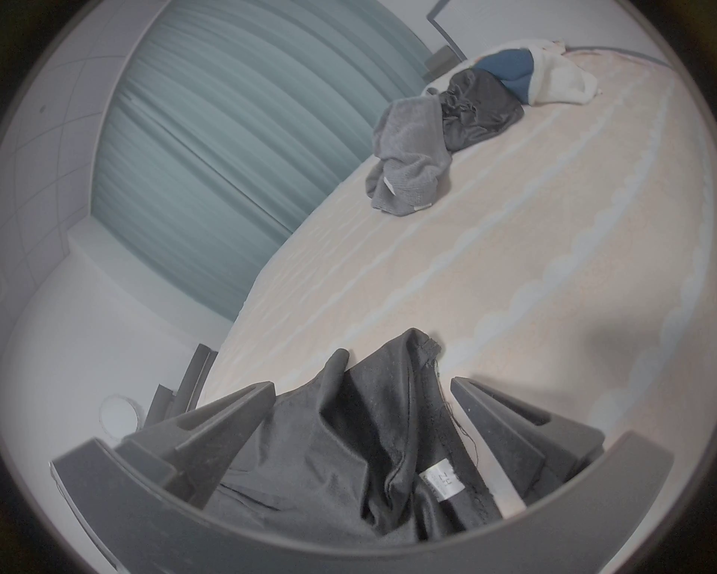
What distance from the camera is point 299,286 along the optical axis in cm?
42.1

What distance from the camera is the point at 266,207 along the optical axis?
1.346 metres

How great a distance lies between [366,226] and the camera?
340 millimetres

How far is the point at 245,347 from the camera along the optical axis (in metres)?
0.486

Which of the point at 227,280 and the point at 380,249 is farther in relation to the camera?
the point at 227,280

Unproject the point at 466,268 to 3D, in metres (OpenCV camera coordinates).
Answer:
(0.086, -0.014, 0.142)

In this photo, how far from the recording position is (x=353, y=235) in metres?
0.364

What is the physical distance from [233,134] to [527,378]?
1.704 metres

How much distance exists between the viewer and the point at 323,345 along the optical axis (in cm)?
22.1

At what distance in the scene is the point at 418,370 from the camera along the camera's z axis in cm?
11.8

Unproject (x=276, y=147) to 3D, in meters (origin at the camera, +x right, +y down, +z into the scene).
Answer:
(-0.554, -0.936, 1.079)

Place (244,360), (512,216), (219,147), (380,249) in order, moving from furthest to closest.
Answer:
(219,147)
(244,360)
(380,249)
(512,216)

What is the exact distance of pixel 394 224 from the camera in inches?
10.59

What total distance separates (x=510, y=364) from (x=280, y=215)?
1.594m

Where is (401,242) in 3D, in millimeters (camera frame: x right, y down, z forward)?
(53, -54, 230)

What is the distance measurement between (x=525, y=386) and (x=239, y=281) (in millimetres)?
2199

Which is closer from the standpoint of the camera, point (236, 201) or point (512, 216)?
point (512, 216)

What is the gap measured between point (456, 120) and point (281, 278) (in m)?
0.634

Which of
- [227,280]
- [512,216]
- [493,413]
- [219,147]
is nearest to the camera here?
[493,413]

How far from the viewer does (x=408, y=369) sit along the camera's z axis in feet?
0.376

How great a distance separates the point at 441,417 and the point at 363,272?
0.622 ft

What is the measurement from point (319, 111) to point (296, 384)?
1453 mm
